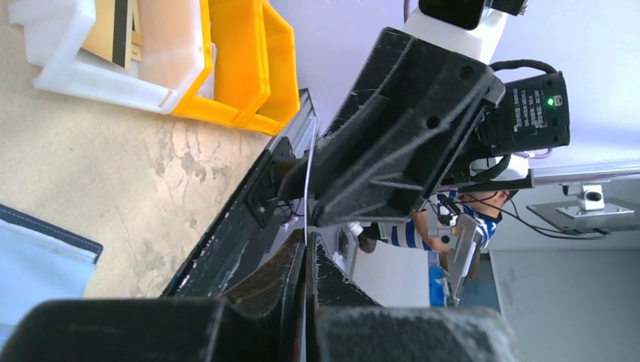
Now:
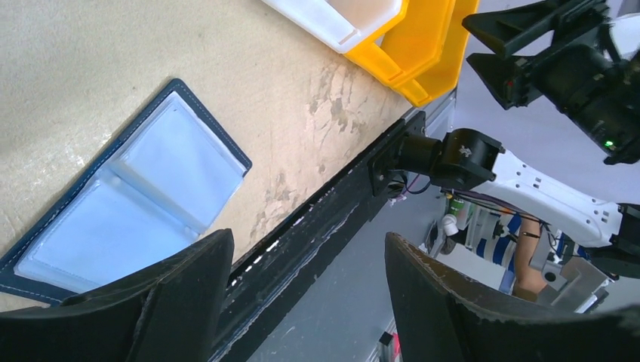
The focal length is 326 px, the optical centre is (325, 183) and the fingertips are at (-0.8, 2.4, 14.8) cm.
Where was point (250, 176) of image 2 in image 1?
[105, 258]
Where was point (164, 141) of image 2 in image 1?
out of view
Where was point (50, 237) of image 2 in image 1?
out of view
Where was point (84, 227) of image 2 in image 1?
out of view
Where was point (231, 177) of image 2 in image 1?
[77, 269]
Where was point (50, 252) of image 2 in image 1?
out of view
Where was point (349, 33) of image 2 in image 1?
[165, 95]
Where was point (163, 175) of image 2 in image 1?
out of view
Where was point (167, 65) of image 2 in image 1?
out of view
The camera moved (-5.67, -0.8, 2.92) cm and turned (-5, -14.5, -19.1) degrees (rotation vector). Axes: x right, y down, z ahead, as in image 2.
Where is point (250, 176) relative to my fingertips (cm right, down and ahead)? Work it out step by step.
Same point in image 1: (105, 258)
Lens distortion: small
Without the rotation = (105, 258) rotated by (5, 14.5, 19.1) degrees = (203, 168)
Shift in x = 203 − 250 = -47 px
Pixels from centre = 203 − 325 = -122 px
Depth = (focal length × move right − pixels from centre × move ahead) ÷ shift = (326 × (-5.67) − (-122) × 2.92) ÷ (-47) = (-1848.42 − (-356.24)) ÷ (-47) = -1492.18 ÷ (-47) = 31.7 cm
Right of the camera = (x − centre x) × depth ÷ focal length = (250 − 325) × 31.7 ÷ 326 = -7.3 cm
Down from the camera = (y − centre y) × depth ÷ focal length = (176 − 183) × 31.7 ÷ 326 = -0.7 cm
From the fingertips = (right, down, depth) − fingertips = (-7.3, -0.7, 31.7) − (-0.8, 2.4, 14.8) = (-6.5, -3.1, 16.9) cm
Would the fingertips close on that exact spot? no
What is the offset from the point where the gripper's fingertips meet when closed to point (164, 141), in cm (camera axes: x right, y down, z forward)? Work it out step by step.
Same point in image 1: out of view, so can't triangulate
Depth by eye ≈ 22.1 cm
Right of the camera = (x − centre x) × depth ÷ focal length = (164 − 325) × 22.1 ÷ 326 = -10.9 cm
Down from the camera = (y − centre y) × depth ÷ focal length = (141 − 183) × 22.1 ÷ 326 = -2.8 cm
From the fingertips = (right, down, depth) − fingertips = (-10.9, -2.8, 22.1) − (-0.8, 2.4, 14.8) = (-10.1, -5.2, 7.3) cm
Would the fingertips close on that exact spot? no
